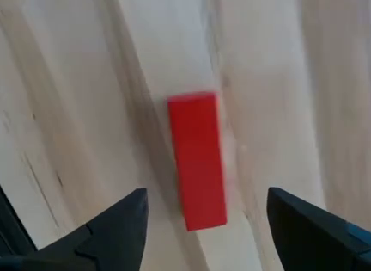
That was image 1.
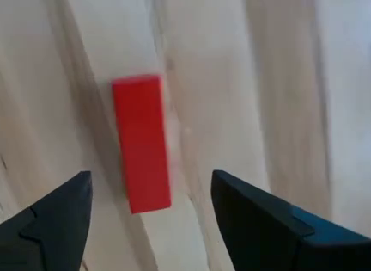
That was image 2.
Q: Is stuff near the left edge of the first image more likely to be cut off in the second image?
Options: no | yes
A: yes
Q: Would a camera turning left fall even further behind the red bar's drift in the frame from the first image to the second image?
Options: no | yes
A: no
